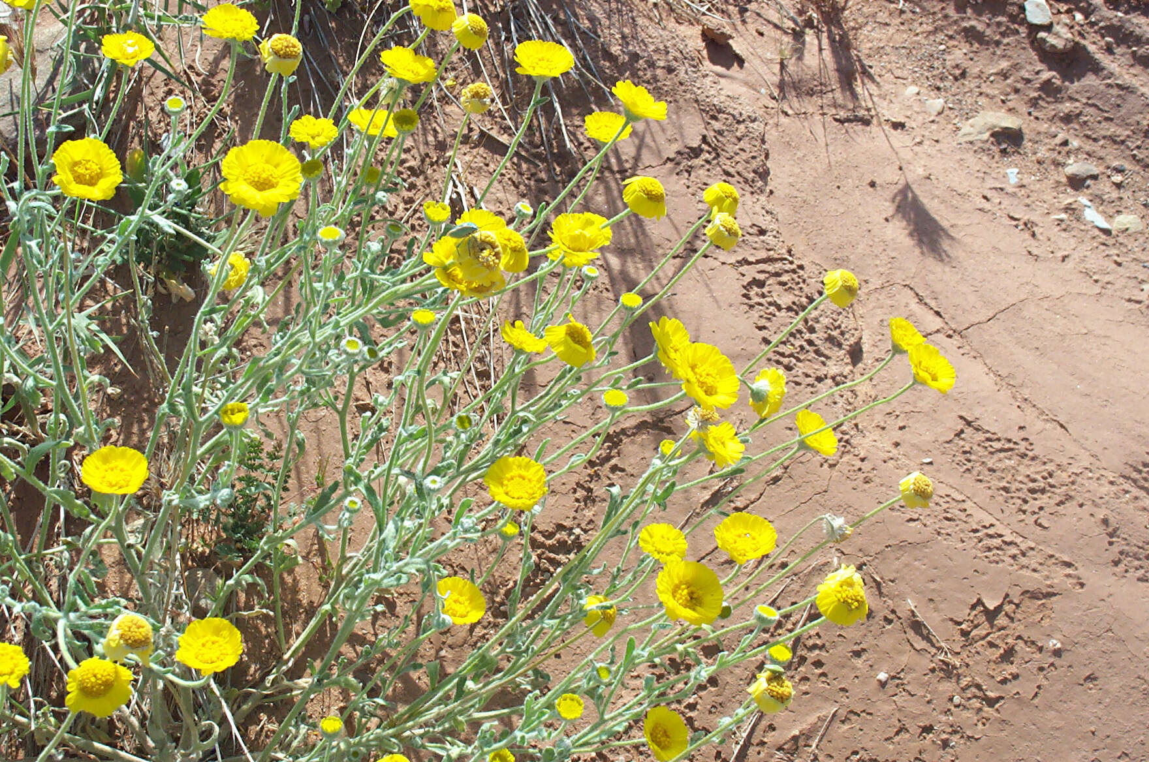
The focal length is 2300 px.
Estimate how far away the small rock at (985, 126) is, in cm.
236.1
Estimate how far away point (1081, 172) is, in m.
2.361
